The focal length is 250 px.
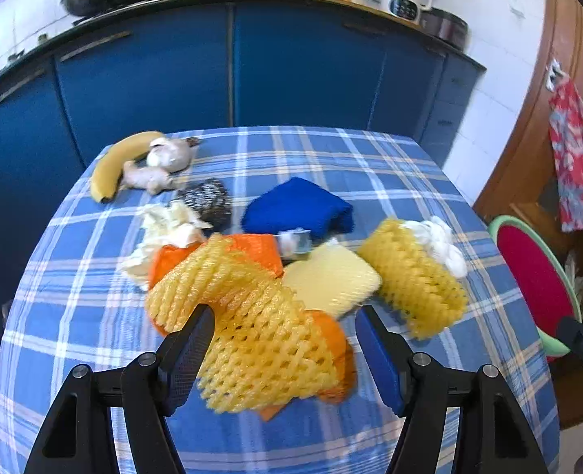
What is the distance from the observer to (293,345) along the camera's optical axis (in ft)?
0.35

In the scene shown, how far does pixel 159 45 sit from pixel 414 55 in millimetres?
779

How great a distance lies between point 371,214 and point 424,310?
12.7 centimetres

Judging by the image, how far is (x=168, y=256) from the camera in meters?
0.14

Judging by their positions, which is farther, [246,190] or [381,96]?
[381,96]

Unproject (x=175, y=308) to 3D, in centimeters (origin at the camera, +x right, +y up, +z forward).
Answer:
(-6.1, -3.7, 11.8)

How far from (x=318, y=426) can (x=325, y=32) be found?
718 mm

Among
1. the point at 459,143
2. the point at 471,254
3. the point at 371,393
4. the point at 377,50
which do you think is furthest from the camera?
the point at 459,143

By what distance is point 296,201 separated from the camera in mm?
209

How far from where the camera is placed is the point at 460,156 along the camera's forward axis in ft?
3.78

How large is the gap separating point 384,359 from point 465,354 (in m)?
0.14

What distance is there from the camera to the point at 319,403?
5.07 inches

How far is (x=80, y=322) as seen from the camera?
0.456ft

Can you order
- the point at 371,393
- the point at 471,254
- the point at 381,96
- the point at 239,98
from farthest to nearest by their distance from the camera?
the point at 381,96 → the point at 239,98 → the point at 471,254 → the point at 371,393

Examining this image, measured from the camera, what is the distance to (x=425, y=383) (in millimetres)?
60

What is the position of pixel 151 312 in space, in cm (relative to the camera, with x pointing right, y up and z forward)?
(-8.1, -4.3, 12.5)

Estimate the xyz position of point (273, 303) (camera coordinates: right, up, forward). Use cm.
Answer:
(-0.9, -3.1, 11.5)

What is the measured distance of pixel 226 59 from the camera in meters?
0.43

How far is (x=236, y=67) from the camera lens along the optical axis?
0.46 metres

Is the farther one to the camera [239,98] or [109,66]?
[239,98]

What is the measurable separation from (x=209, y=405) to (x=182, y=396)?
0.06m

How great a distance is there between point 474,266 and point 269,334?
22.4 cm

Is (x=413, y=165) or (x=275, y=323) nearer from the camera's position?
(x=275, y=323)
